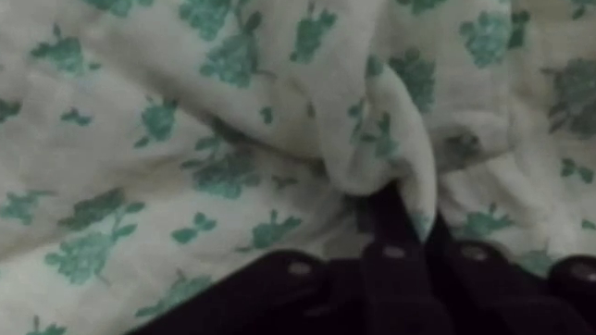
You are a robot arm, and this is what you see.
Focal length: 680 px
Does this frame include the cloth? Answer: Yes
